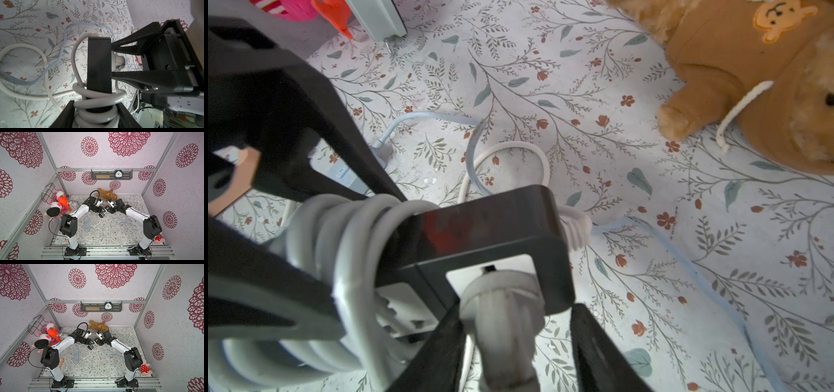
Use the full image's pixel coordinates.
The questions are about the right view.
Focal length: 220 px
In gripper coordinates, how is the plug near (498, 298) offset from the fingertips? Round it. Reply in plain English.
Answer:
Looks like 0.01 m to the left, 0.02 m up and 0.01 m back.
